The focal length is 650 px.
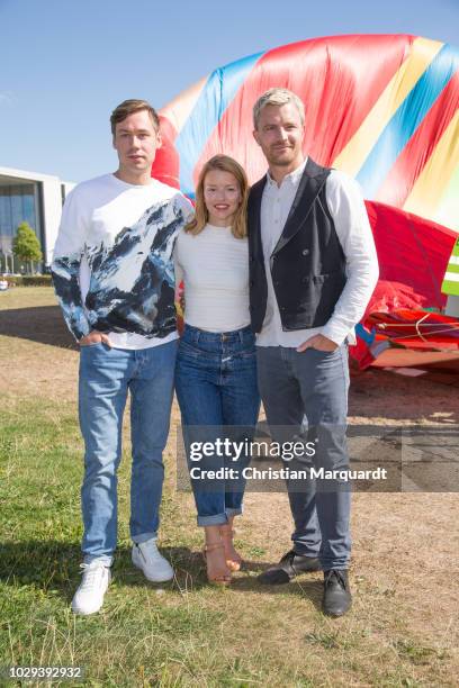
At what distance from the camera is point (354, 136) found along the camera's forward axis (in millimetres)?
8750

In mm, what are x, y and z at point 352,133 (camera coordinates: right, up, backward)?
(1658, 2839, -8750)

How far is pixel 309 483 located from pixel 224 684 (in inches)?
40.3

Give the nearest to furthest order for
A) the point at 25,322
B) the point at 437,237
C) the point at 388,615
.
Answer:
the point at 388,615 < the point at 437,237 < the point at 25,322

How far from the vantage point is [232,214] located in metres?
3.05

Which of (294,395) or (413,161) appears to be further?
(413,161)

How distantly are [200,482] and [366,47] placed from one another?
770 centimetres

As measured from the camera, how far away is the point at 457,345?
641 cm

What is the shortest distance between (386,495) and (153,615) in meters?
2.08

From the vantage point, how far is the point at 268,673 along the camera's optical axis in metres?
2.43

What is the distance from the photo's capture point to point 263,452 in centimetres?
525

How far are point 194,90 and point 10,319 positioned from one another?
8.30m

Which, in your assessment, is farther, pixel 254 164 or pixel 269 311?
pixel 254 164

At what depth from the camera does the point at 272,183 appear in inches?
118

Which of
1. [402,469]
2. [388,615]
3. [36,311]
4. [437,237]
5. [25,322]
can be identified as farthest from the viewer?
[36,311]

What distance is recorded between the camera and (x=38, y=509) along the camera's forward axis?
12.8 feet

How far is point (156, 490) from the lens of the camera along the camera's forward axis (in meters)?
3.13

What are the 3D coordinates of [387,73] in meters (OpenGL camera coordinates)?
(2.15, 3.68, -8.84)

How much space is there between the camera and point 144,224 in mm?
2953

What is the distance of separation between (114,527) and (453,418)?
159 inches

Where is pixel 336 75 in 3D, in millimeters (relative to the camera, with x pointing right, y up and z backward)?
(1430, 3572, -8656)

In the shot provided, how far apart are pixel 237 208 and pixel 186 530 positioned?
6.13 feet

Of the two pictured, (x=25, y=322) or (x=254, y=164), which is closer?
(x=254, y=164)
